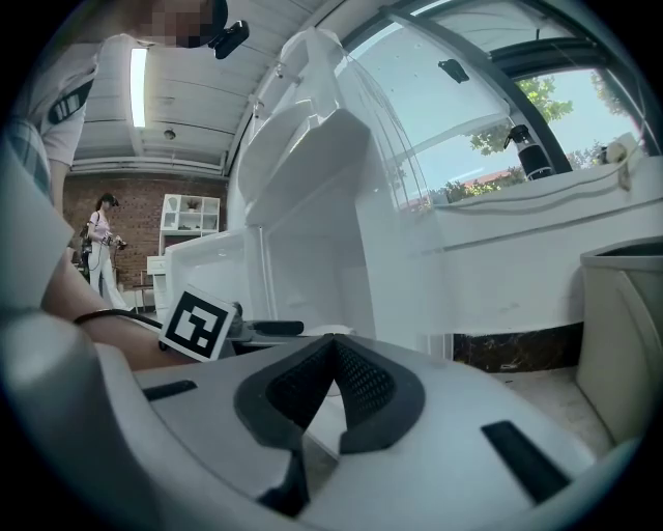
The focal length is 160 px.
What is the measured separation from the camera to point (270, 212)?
0.875 feet

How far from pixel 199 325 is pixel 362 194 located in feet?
0.665

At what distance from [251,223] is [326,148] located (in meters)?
0.241

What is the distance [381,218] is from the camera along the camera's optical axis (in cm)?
13.4

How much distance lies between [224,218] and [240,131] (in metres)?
1.715

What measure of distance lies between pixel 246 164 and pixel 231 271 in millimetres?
248

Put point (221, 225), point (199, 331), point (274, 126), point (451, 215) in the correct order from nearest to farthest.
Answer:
point (199, 331), point (274, 126), point (451, 215), point (221, 225)

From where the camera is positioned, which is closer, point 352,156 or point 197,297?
point 197,297

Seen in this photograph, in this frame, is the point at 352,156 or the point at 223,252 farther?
the point at 223,252

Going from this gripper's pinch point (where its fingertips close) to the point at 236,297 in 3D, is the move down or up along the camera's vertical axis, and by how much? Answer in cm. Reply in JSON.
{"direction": "down", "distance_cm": 3.9}

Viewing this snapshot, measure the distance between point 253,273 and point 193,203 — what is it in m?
3.261

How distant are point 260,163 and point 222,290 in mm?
316

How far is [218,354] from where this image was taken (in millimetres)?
114

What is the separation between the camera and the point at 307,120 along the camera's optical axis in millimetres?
121

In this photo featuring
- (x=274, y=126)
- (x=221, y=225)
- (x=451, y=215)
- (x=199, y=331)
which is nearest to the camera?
(x=199, y=331)

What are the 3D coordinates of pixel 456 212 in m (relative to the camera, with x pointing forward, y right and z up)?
(0.272, 0.259, 0.100)

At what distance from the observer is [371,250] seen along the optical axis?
14.2cm

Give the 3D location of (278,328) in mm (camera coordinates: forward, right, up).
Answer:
(244, -95, -118)

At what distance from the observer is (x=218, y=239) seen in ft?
1.029

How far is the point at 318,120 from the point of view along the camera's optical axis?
0.115 m

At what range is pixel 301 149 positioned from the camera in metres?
0.141

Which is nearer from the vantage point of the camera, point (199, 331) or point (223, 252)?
point (199, 331)

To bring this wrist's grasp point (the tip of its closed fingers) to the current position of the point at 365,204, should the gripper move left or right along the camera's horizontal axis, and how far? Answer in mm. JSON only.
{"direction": "right", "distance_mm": 37}

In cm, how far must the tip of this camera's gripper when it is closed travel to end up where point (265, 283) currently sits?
25.2

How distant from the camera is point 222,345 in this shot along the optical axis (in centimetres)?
11.8

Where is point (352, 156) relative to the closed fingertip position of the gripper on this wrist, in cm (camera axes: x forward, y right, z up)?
(4.1, 2.7, 16.2)

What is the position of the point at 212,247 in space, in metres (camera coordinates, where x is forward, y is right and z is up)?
(0.320, -0.291, 0.029)
